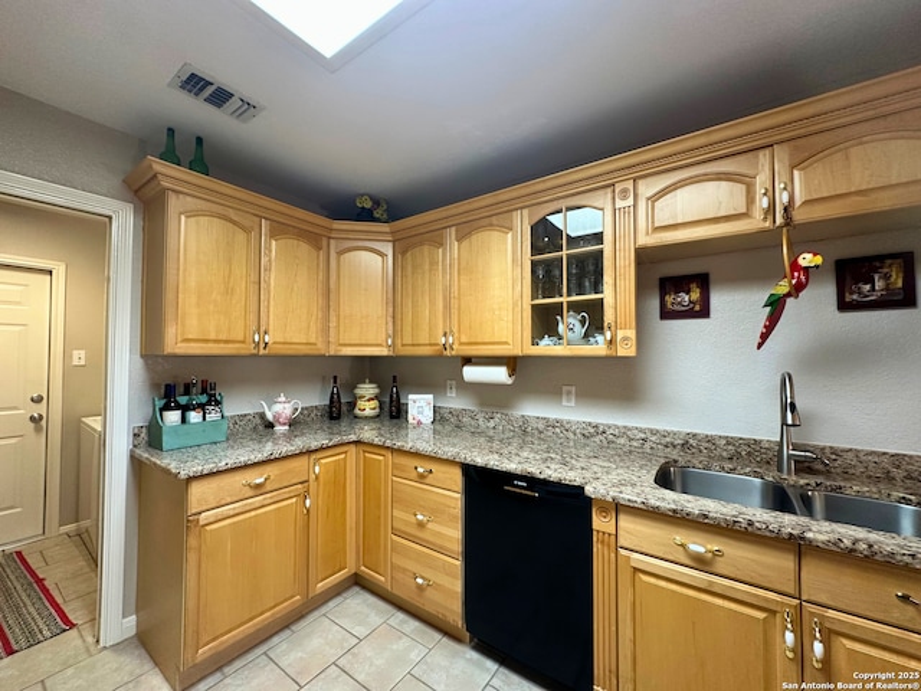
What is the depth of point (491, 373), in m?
2.109
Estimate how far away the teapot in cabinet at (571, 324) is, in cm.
173.9
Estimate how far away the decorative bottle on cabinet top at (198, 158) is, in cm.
177.9
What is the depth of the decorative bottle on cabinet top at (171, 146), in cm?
171.9
